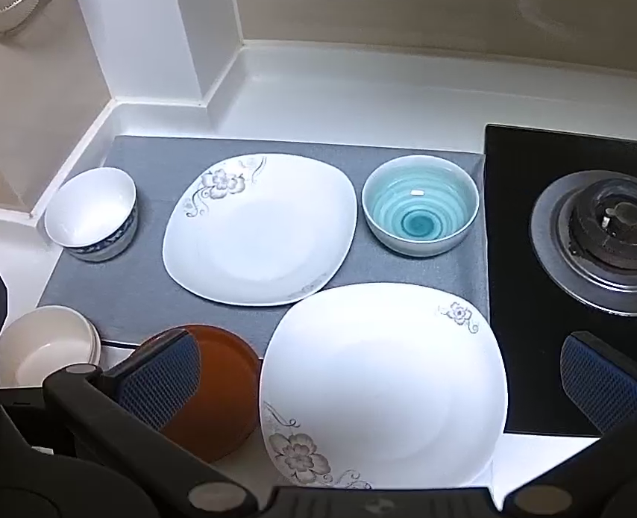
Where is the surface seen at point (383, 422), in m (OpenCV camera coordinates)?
(0.053, 0.142, 0.470)

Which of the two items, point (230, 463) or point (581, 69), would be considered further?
point (581, 69)

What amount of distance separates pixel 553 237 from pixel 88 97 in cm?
59.4

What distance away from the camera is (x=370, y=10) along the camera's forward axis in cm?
68.8

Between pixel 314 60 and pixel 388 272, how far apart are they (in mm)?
361

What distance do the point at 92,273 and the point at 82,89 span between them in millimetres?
240

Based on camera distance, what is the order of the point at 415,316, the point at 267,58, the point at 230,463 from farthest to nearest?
the point at 267,58
the point at 415,316
the point at 230,463

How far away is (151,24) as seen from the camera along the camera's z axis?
24.30 inches

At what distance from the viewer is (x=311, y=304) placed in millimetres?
526

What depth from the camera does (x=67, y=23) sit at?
1.941ft

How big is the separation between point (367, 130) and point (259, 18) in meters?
0.229

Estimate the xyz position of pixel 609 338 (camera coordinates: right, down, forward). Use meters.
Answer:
(0.278, 0.083, 0.488)

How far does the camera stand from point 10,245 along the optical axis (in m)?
0.644

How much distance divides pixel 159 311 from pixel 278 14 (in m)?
0.435

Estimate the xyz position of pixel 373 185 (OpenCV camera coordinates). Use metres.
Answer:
(0.057, -0.076, 0.577)

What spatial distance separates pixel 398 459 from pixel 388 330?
12.4 centimetres

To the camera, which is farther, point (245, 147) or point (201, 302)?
point (245, 147)

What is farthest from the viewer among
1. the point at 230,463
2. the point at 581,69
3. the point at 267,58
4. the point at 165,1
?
the point at 267,58

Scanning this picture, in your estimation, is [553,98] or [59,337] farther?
[553,98]

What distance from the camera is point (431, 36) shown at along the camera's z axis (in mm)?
699

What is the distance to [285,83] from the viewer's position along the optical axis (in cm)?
78.6

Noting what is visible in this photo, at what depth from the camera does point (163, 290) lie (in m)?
0.577

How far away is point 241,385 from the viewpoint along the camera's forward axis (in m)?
0.500
